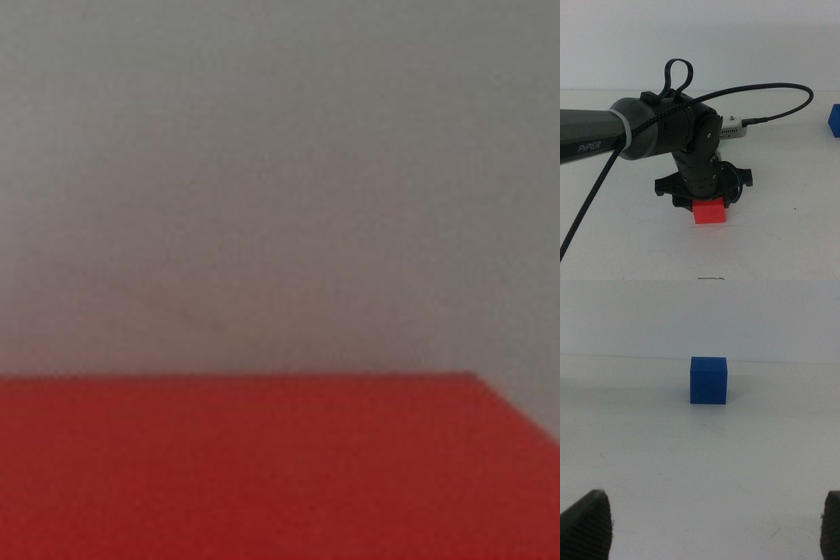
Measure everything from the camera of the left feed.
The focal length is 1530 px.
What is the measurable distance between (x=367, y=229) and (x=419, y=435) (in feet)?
0.08

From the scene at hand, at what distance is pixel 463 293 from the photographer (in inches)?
5.48

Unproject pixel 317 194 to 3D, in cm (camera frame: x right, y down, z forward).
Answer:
(0.3, -0.7, 13.5)

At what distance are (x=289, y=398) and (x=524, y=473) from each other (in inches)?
0.96

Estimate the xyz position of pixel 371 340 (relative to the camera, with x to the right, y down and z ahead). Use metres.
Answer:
(0.008, 0.005, 0.138)

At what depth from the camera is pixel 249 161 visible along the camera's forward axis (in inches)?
5.27

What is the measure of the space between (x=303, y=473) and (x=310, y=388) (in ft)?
0.09

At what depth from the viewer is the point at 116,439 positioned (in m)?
0.11

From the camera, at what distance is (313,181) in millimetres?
135

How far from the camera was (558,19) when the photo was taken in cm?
13.8

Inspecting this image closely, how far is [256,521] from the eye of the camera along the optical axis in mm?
93

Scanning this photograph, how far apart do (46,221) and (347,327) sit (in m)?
0.03

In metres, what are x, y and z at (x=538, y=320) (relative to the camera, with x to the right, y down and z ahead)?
(0.023, 0.004, 0.141)

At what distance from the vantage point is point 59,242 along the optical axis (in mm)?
131

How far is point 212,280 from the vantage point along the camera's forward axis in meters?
0.13

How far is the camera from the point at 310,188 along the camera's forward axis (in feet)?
0.44
